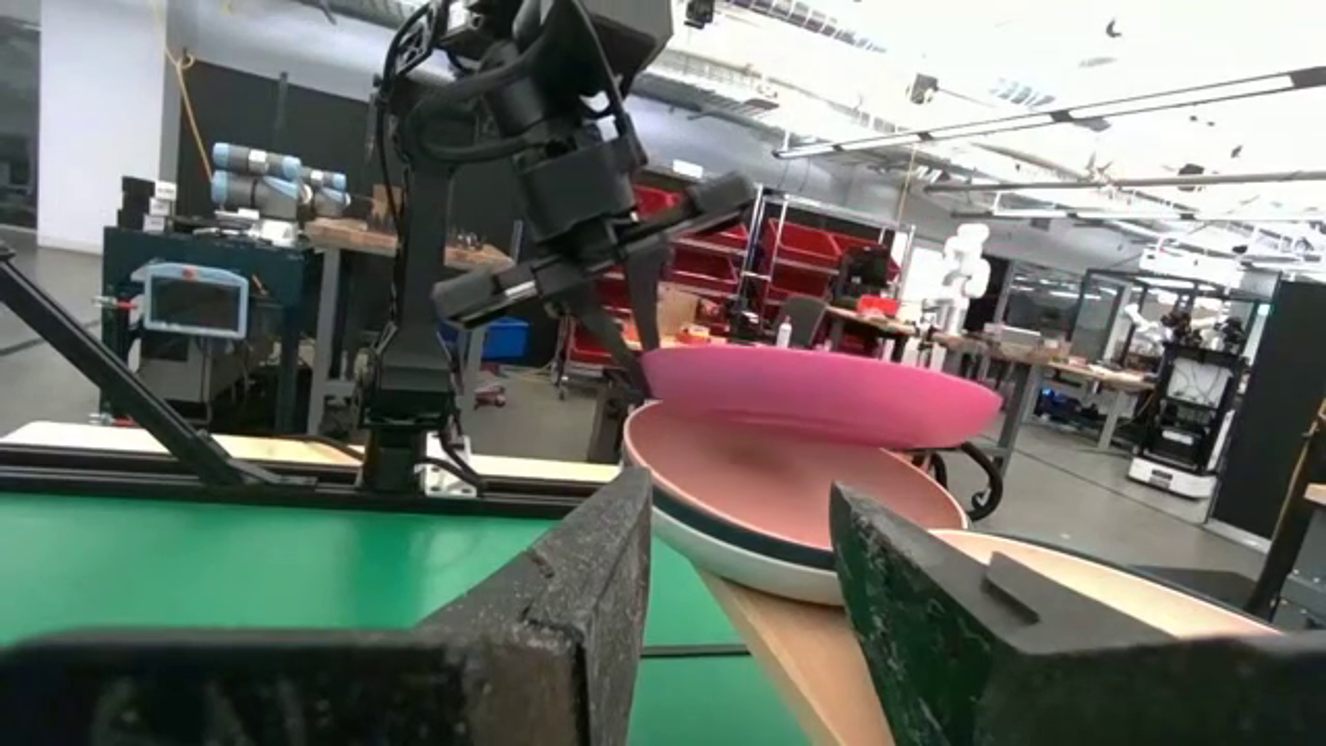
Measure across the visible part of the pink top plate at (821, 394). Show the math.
Real size: about 16.8 cm
Edges: (645, 370), (992, 420)
Size in pixels = sqrt((992 - 645)^2 + (420 - 370)^2) = 351 px
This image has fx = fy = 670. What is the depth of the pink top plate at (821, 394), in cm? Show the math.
Depth = focal length * real size / size in pixels = 670 * 16.8 / 351 = 32.1 cm
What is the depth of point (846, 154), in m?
5.088
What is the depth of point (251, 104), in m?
3.257
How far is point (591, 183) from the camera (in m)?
0.321
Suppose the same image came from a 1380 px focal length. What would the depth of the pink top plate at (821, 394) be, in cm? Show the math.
Depth = focal length * real size / size in pixels = 1380 * 16.8 / 351 = 66.1 cm
